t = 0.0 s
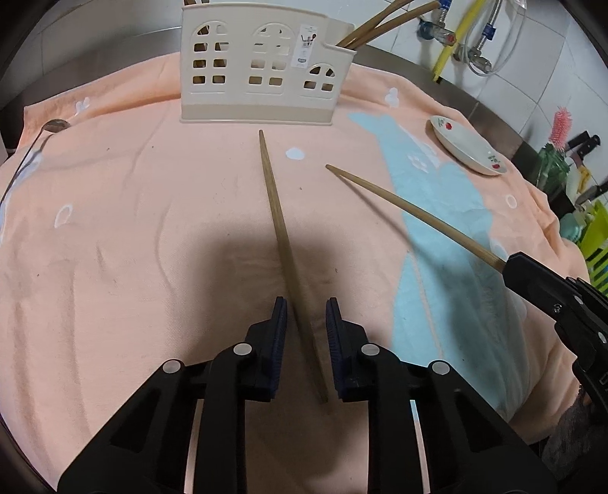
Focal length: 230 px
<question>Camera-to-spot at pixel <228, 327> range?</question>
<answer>0.114 m</answer>
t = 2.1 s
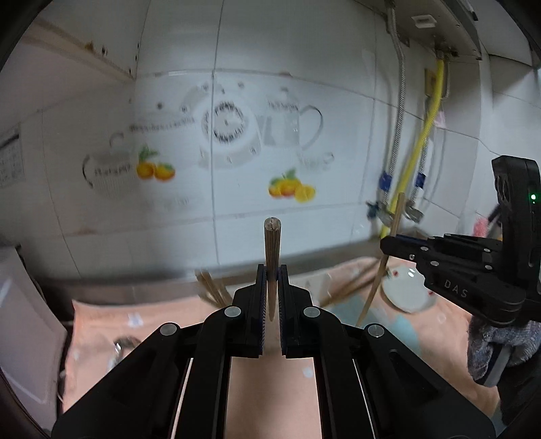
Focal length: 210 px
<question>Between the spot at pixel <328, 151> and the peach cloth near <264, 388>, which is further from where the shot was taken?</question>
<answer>The spot at pixel <328, 151></answer>
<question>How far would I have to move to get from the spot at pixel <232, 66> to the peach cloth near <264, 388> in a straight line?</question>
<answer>0.535 m</answer>
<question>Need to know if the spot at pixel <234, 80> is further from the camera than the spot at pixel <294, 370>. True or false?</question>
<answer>False</answer>
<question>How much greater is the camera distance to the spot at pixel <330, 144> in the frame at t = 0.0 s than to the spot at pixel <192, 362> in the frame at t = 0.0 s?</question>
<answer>0.147 m</answer>
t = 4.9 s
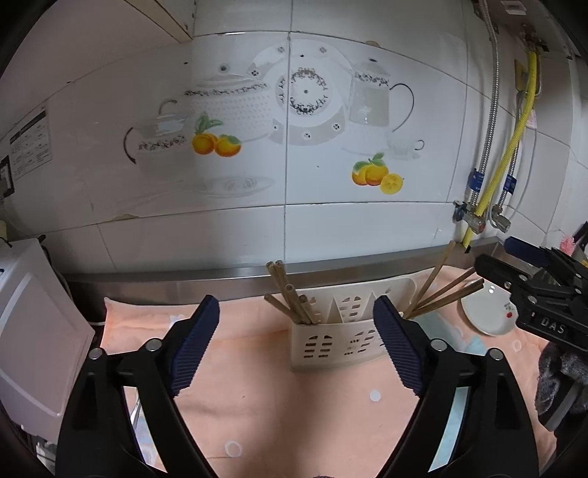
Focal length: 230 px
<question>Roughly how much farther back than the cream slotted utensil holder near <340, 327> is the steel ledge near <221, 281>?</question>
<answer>0.095 m</answer>
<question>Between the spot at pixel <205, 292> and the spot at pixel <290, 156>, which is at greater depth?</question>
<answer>The spot at pixel <205, 292></answer>
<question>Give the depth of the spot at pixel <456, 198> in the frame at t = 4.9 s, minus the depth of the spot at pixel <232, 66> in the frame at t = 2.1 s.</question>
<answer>0.134 m</answer>
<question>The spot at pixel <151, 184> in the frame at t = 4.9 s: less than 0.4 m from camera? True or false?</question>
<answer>True</answer>
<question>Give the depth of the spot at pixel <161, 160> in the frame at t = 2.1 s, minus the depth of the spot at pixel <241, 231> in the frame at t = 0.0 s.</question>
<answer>0.133 m</answer>
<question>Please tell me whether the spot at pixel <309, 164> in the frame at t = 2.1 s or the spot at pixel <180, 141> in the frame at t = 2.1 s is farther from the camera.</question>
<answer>The spot at pixel <309, 164> in the frame at t = 2.1 s</answer>
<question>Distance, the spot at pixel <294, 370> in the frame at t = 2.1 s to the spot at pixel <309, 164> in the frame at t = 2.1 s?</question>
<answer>0.392 m</answer>
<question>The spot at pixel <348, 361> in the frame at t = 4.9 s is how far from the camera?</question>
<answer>0.323 m</answer>
